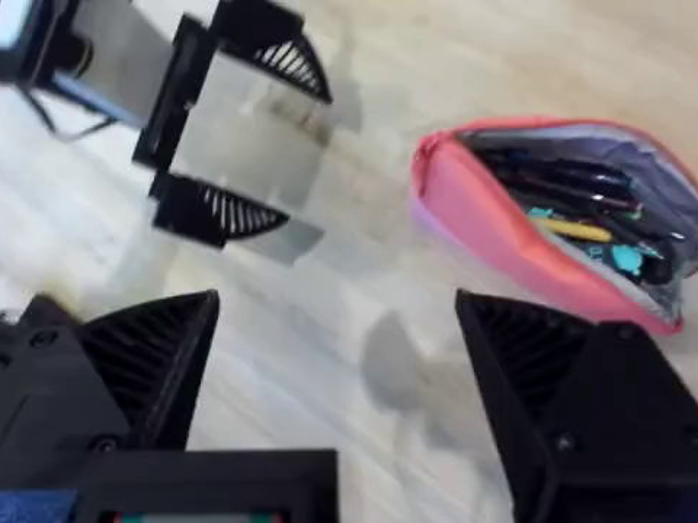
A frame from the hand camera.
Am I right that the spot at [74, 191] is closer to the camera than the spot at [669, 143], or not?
no
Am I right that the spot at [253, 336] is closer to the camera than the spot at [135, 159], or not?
no
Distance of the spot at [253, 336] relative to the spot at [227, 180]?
roughly 15.7 centimeters
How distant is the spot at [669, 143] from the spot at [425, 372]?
roughly 27.4 centimeters
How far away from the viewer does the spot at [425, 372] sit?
roughly 46.8 centimeters
